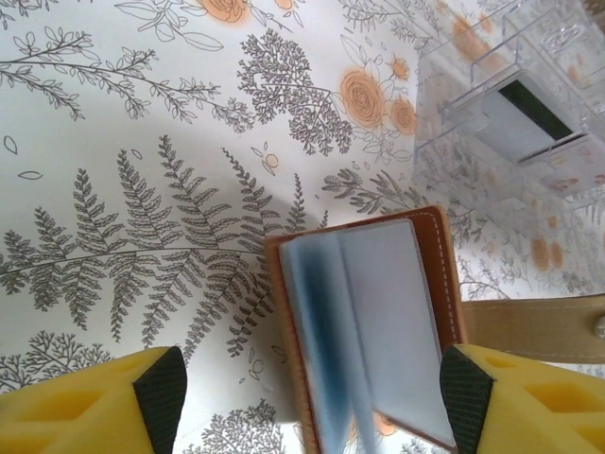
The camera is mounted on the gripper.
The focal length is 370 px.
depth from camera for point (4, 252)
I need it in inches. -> 5.0 inches
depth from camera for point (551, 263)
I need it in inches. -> 15.2 inches
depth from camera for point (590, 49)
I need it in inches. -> 22.8 inches
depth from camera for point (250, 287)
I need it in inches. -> 7.1 inches
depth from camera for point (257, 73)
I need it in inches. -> 7.9 inches
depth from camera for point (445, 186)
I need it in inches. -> 11.3 inches
